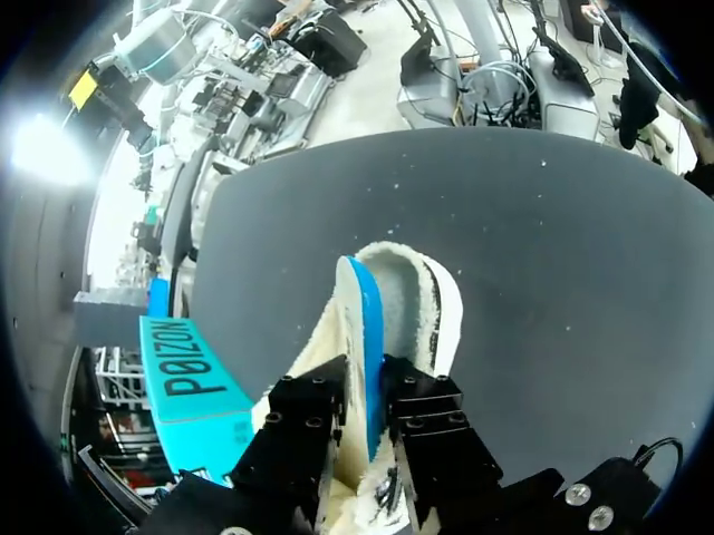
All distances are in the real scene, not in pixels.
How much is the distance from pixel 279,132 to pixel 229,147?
around 1357 millimeters
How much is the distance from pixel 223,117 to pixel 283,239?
around 3558 millimeters
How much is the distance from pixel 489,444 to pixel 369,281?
around 149 millimeters
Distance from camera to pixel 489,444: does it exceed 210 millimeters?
no
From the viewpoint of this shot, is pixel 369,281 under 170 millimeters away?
yes
